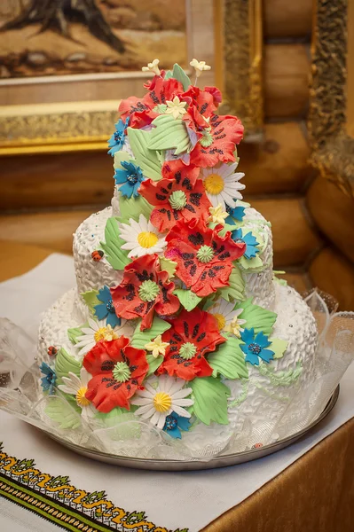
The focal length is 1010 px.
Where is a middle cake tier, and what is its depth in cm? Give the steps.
Position in the image: (114, 277)
Opposite edges: (73, 253), (271, 262)
Size in pixels = sqrt((271 - 73)**2 + (262 - 253)**2) = 198 px
True size ~ 23.4 cm
Depth = focal length * true size / size in pixels = 1010 * 23.4 / 198 = 119.4 cm
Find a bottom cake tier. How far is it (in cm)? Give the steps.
Position in the image: (243, 400)
Opposite edges: (38, 357), (307, 389)
Size in pixels = sqrt((307 - 38)**2 + (389 - 357)**2) = 271 px
True size ~ 31.3 cm
Depth = focal length * true size / size in pixels = 1010 * 31.3 / 271 = 116.7 cm
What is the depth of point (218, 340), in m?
1.132
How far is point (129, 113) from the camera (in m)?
1.192
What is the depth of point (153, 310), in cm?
113.4
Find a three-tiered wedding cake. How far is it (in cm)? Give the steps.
Position in the image: (175, 291)
Opposite edges: (175, 65), (180, 448)
Size in pixels = sqrt((180 - 175)**2 + (448 - 65)**2) = 383 px
True size ~ 43.5 cm
Depth = focal length * true size / size in pixels = 1010 * 43.5 / 383 = 114.7 cm
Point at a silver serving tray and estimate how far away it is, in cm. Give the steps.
Position in the image: (198, 465)
Opposite edges: (49, 435), (331, 409)
Size in pixels = sqrt((331 - 49)**2 + (435 - 409)**2) = 283 px
True size ~ 31.6 cm
Depth = focal length * true size / size in pixels = 1010 * 31.6 / 283 = 112.8 cm
